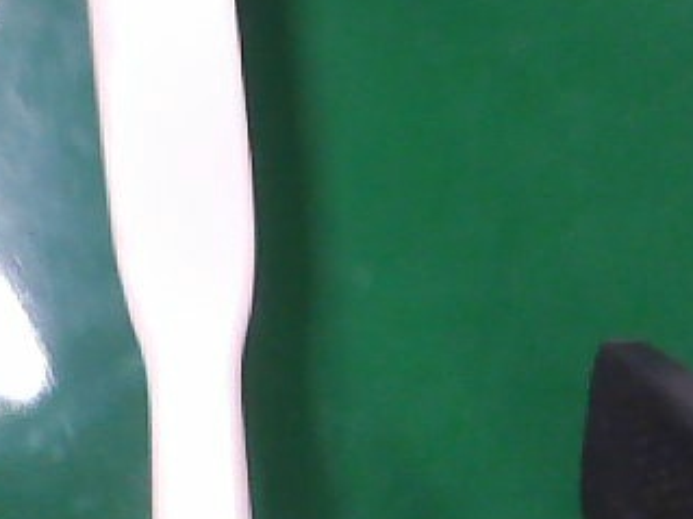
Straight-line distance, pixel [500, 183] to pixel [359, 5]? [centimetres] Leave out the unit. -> 7.1
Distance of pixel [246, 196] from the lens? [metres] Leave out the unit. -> 0.278
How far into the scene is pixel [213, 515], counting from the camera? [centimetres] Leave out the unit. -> 25.9
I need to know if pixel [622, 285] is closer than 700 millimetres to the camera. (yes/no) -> yes
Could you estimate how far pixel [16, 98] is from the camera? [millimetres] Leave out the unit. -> 327
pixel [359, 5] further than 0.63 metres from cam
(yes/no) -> no
